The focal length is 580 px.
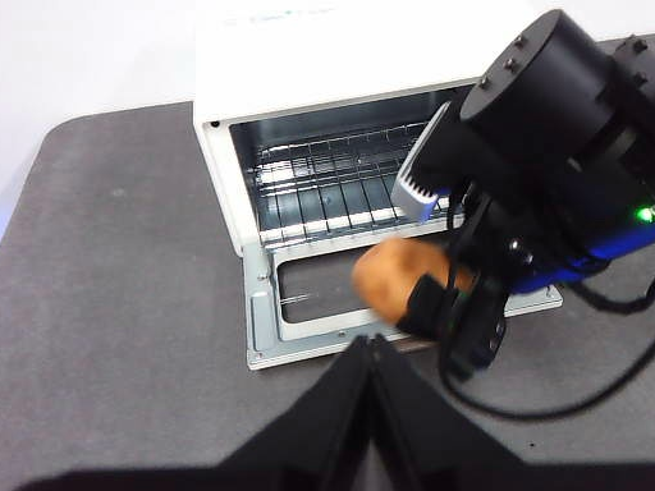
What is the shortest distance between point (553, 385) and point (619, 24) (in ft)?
2.301

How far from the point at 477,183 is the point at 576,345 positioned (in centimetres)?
29.2

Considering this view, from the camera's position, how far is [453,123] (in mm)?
323

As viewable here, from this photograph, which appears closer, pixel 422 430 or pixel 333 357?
pixel 422 430

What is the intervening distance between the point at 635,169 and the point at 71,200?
2.334ft

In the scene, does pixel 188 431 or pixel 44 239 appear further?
pixel 44 239

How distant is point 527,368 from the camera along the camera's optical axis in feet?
1.731

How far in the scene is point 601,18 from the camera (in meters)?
0.918

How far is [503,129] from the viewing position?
28.7cm

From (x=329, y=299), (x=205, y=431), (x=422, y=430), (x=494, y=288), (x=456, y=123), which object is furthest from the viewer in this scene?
(x=329, y=299)

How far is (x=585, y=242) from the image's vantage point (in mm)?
305

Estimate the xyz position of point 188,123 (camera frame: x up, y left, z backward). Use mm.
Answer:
(186, 209, -896)

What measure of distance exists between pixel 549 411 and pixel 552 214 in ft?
0.843

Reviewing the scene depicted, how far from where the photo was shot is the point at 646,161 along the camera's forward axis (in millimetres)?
271

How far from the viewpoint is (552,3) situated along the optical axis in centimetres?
89.2

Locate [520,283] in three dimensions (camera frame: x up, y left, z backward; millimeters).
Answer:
(-23, -115, -341)

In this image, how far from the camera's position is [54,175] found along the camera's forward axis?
2.747 feet

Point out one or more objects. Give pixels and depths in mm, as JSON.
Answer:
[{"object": "table", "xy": [104, 261], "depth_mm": 699}, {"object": "potato", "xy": [399, 276], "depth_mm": 366}]
